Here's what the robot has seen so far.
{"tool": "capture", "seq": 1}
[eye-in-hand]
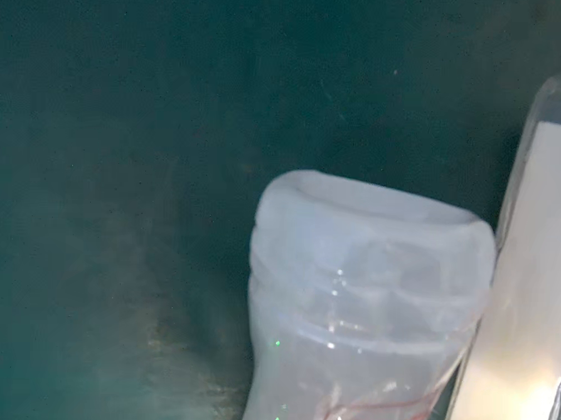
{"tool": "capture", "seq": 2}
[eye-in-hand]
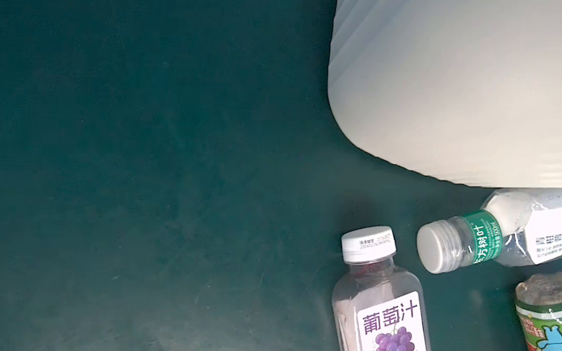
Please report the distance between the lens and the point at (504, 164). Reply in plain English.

The picture puts the point at (504, 164) at a depth of 17.5 cm.

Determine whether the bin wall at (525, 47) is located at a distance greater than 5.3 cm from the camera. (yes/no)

yes

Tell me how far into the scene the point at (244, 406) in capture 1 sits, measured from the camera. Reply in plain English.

The distance from the camera to the point at (244, 406) in capture 1 is 12.9 cm.

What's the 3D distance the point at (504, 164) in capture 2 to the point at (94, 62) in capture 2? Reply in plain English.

Measured point to point, the point at (504, 164) in capture 2 and the point at (94, 62) in capture 2 are 25.0 cm apart.

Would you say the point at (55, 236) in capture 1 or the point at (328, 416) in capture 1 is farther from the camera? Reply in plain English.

Comparing the point at (328, 416) in capture 1 and the point at (55, 236) in capture 1, the more distant object is the point at (55, 236) in capture 1.

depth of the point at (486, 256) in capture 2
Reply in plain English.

From the look of it, the point at (486, 256) in capture 2 is 26.1 cm from the camera.

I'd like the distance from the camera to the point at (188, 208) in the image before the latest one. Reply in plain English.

In camera coordinates, the point at (188, 208) in the image before the latest one has a depth of 11.9 cm.

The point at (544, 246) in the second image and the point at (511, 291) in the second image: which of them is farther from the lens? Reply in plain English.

Of the two, the point at (544, 246) in the second image and the point at (511, 291) in the second image, the farther is the point at (511, 291) in the second image.

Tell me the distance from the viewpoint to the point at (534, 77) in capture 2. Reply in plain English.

The point at (534, 77) in capture 2 lies at roughly 11.1 cm from the camera.

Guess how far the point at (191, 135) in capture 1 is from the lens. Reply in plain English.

Seen from the camera, the point at (191, 135) in capture 1 lies at a depth of 11.5 cm.

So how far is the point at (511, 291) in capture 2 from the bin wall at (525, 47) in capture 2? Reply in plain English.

The 3D distance between the point at (511, 291) in capture 2 and the bin wall at (525, 47) in capture 2 comes to 29.5 cm.

